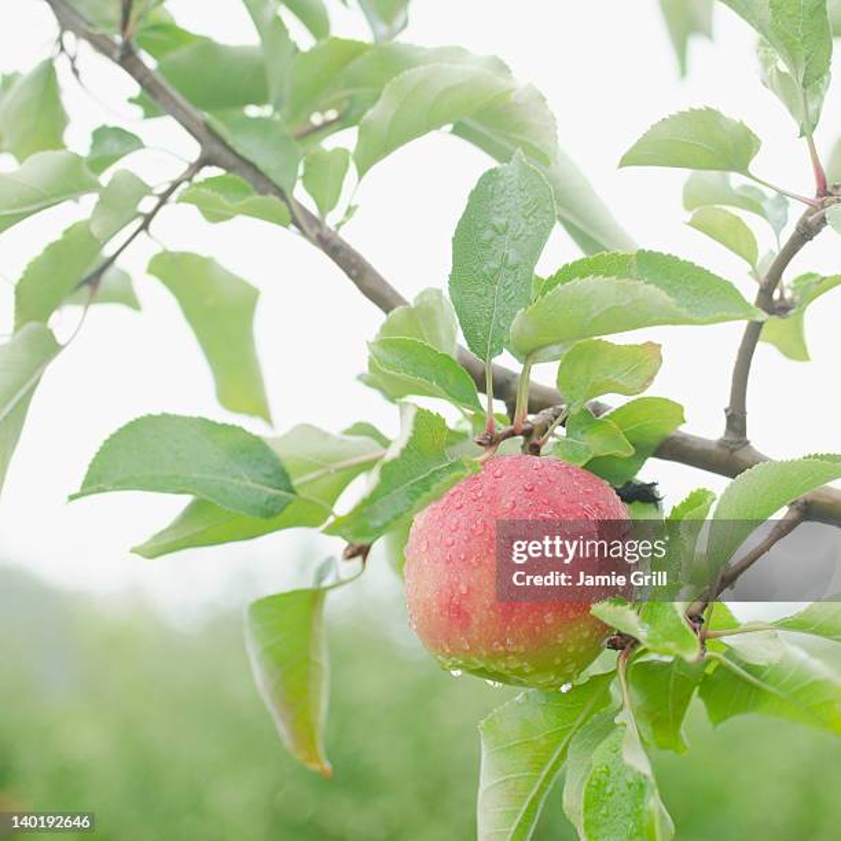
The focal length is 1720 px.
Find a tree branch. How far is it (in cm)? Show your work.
Location: (756, 329)
Edges: (723, 439), (811, 208)
Size in the image = sqrt((811 - 723)^2 + (439 - 208)^2) = 247 px
Real size: about 8.4 cm
Distance = focal length * real size / size in the image = 1720 * 8.4 / 247 = 58.5 cm
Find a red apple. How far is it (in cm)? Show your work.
Location: (472, 573)
Edges: (488, 678), (518, 458)
Size in the image = sqrt((518 - 488)^2 + (678 - 458)^2) = 222 px
Real size: about 6.8 cm
Distance = focal length * real size / size in the image = 1720 * 6.8 / 222 = 52.7 cm
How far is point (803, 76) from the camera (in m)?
0.56
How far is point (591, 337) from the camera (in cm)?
52.2
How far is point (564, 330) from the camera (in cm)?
51.6
